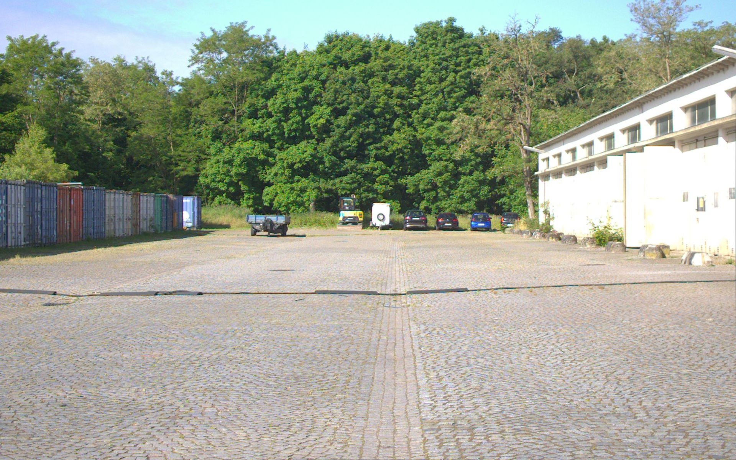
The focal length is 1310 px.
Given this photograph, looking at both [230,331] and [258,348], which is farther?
[230,331]

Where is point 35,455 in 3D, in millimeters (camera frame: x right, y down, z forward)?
(-2058, 1428, 8197)

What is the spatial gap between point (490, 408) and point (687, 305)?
425 inches

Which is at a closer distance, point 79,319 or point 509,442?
point 509,442

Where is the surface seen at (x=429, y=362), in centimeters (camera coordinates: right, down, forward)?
(68, 144, 1384)

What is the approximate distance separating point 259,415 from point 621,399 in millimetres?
2993

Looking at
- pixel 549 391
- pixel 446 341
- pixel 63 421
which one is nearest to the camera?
pixel 63 421

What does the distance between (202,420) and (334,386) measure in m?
2.17

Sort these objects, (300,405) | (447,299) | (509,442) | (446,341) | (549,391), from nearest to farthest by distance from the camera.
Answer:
(509,442) → (300,405) → (549,391) → (446,341) → (447,299)

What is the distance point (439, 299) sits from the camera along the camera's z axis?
79.3ft

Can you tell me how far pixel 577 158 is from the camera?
2906 inches

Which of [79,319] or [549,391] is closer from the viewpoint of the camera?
[549,391]

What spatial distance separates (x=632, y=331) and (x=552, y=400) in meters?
6.22

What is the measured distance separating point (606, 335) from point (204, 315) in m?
6.60

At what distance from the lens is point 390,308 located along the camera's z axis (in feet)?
72.6

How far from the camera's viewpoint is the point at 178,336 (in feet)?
53.8

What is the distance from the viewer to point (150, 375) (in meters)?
12.4

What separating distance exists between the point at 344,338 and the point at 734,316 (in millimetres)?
5671

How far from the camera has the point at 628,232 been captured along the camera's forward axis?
50.2 metres

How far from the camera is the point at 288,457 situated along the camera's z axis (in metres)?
8.35

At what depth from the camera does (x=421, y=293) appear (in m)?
26.4

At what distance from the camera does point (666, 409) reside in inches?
398

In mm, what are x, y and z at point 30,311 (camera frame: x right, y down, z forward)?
(-5566, 1425, 21817)
